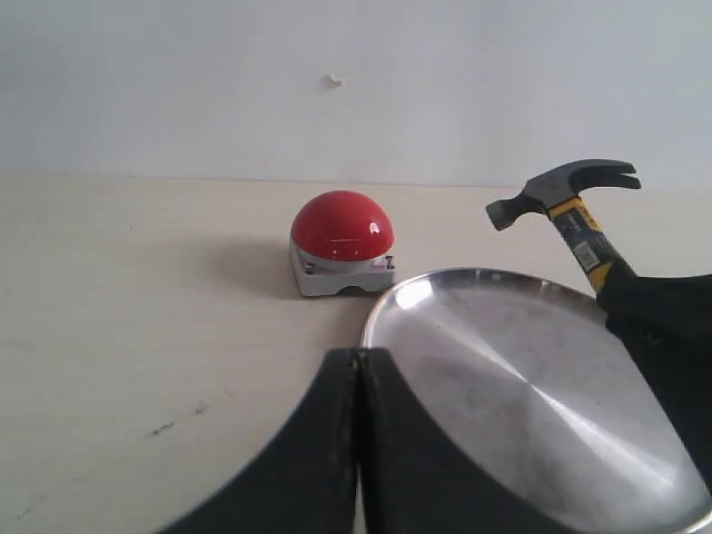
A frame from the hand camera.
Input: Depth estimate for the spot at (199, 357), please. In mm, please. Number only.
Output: 388
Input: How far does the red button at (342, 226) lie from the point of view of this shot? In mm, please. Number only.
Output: 461
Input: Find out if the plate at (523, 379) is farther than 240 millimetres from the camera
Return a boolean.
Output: true
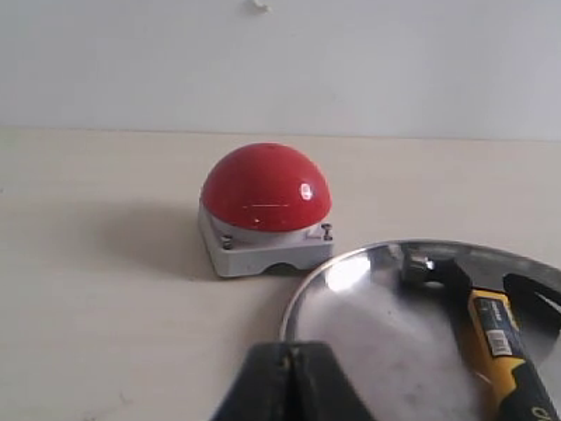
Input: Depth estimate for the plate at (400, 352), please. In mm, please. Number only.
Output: 419
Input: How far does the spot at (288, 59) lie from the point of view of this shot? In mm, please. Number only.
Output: 632
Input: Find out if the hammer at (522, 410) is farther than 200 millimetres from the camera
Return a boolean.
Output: true
